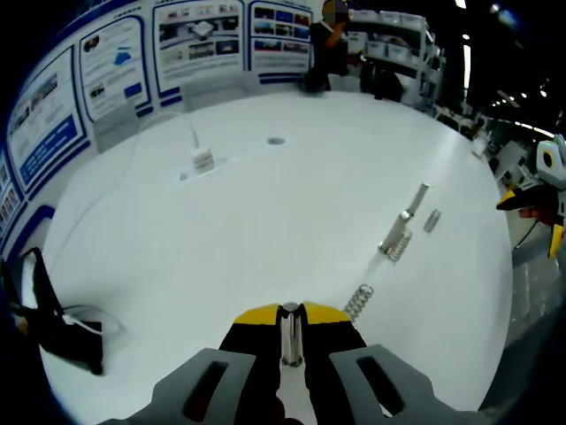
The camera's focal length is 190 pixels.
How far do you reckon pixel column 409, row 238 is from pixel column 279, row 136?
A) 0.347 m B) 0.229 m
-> A
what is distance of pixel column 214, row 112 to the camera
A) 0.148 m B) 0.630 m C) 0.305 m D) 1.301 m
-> B
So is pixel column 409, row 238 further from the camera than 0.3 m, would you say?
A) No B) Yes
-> A
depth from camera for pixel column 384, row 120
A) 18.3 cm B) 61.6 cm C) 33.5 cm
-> B
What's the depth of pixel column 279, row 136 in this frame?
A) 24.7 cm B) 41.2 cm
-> B
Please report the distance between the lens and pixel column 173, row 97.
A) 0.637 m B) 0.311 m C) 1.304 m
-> C
